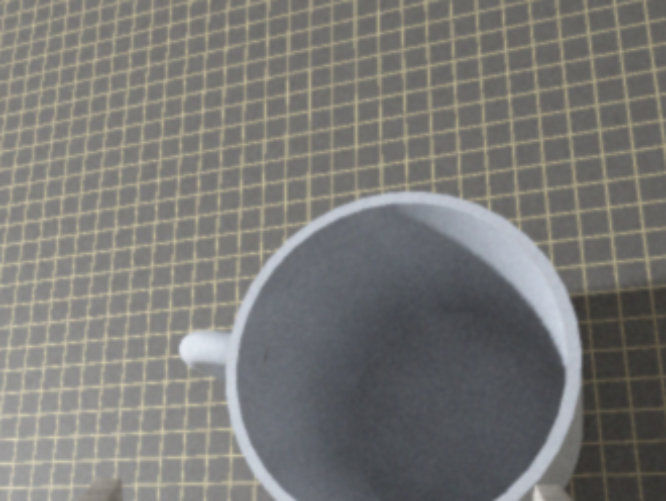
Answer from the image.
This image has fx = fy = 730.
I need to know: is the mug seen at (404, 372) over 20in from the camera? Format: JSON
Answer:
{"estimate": false}
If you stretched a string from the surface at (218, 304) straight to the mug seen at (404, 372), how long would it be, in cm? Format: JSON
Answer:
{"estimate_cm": 9.2}
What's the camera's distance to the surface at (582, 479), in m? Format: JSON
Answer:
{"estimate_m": 0.248}
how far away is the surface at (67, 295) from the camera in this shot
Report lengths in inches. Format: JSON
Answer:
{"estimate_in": 13.7}
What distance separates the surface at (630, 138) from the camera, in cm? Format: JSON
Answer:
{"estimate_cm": 28.8}
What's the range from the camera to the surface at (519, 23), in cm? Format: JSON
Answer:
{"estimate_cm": 32.2}
